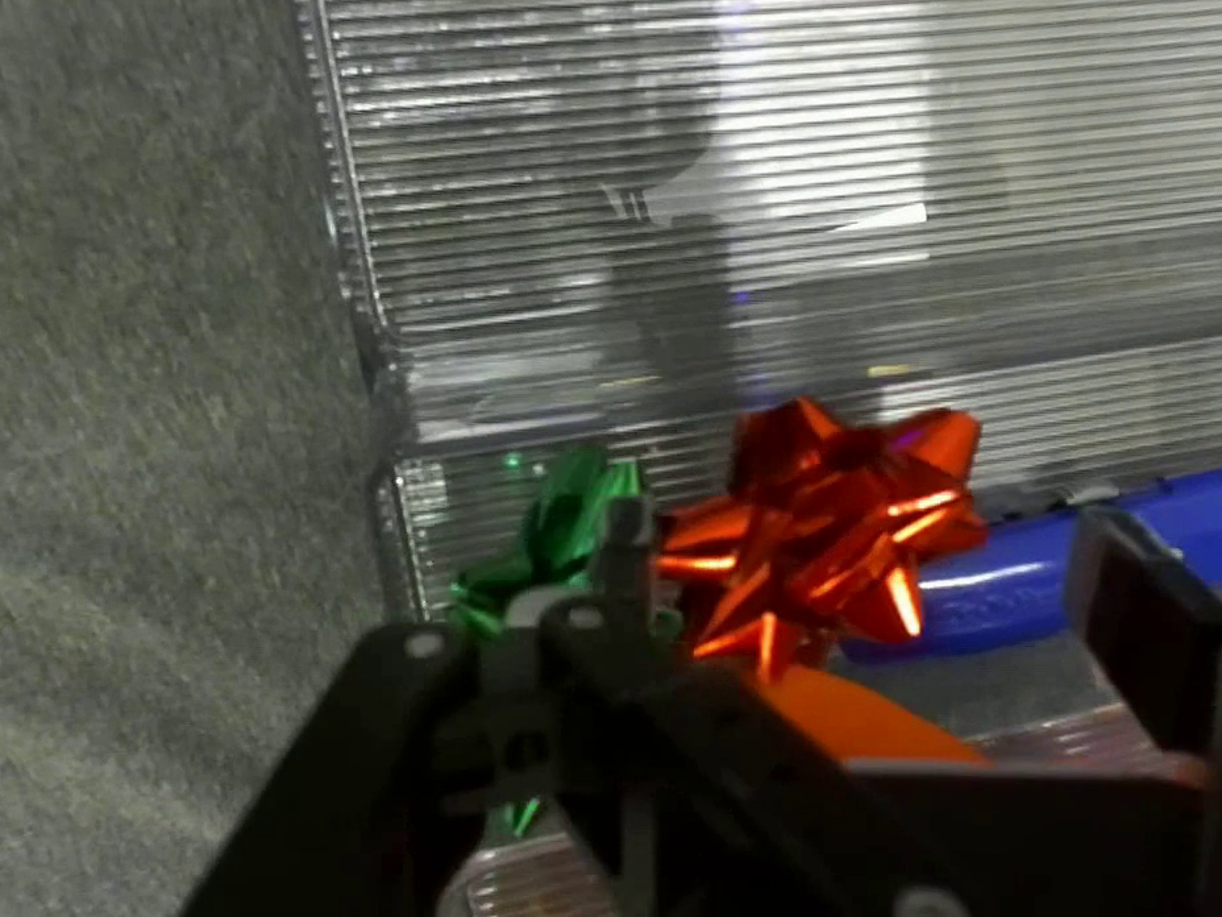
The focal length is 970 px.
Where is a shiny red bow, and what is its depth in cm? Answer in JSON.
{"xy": [823, 522], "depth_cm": 15.8}
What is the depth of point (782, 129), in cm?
20.8
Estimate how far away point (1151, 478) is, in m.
0.219
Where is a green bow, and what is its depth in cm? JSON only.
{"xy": [558, 528], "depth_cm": 16.1}
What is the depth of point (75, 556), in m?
0.204
